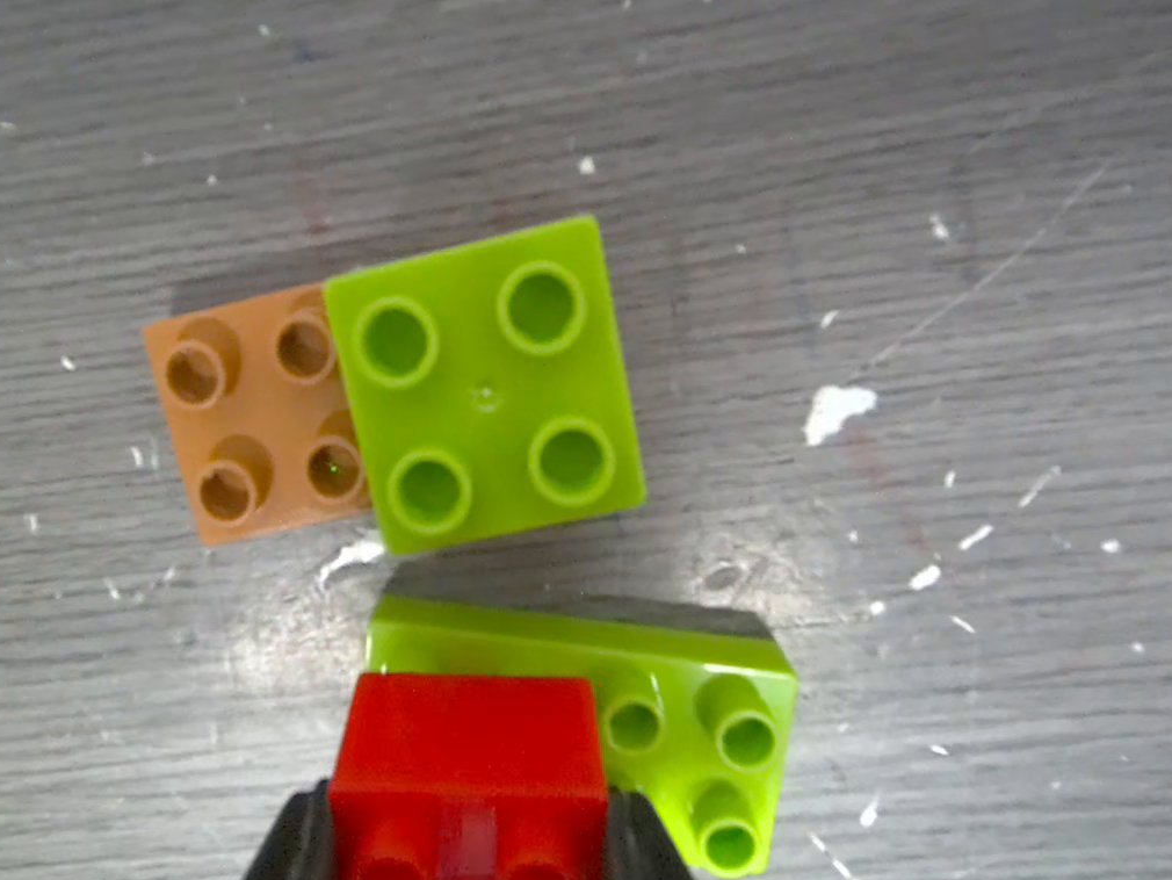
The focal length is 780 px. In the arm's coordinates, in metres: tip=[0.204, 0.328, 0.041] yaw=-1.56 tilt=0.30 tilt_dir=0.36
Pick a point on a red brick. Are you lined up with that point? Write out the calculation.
Red brick: at (470, 734)
Where the gripper would land: (501, 829)
Gap right in the picture ~ -0.004 m
Gap up in the picture ~ 0.010 m
Picture right, in the arm's axes = (cos(yaw), sin(yaw)) = (cos(-1.56), sin(-1.56)) = (0.011, -1.000)
Picture up, in the arm's axes = (-sin(yaw), cos(yaw)) = (1.000, 0.011)
Move = gap right * picture right + gap up * picture up = -0.004 * (0.011, -1.000) + 0.010 * (1.000, 0.011) = (0.010, 0.004) m
Target = tip + move = (0.204, 0.328) + (0.010, 0.004) = (0.214, 0.332) m
Distance to move = sqrt(0.010**2 + 0.004**2) = 0.011 m
Lined up (within 0.02 m)? 0.011 < 0.02, so yes
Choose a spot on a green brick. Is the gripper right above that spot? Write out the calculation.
Green brick: at (688, 709)
Where the gripper would land: (501, 829)
Gap right in the picture ~ 0.024 m
Gap up in the picture ~ 0.005 m
Picture right, in the arm's axes = (cos(yaw), sin(yaw)) = (cos(-1.56), sin(-1.56)) = (0.011, -1.000)
Picture up, in the arm's axes = (-sin(yaw), cos(yaw)) = (1.000, 0.011)
Move = gap right * picture right + gap up * picture up = 0.024 * (0.011, -1.000) + 0.005 * (1.000, 0.011) = (0.005, -0.024) m
Target = tip + move = (0.204, 0.328) + (0.005, -0.024) = (0.209, 0.304) m
Distance to move = sqrt(0.005**2 + (-0.024)**2) = 0.025 m
Lined up (within 0.02 m)? 0.025 >= 0.02, so no
